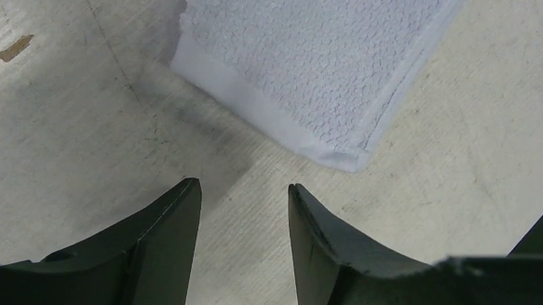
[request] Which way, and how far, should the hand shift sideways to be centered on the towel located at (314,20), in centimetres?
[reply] Right 3.0 centimetres.
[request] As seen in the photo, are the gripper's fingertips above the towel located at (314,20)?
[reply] Nope.
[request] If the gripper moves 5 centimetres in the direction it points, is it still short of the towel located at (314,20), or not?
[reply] Yep.
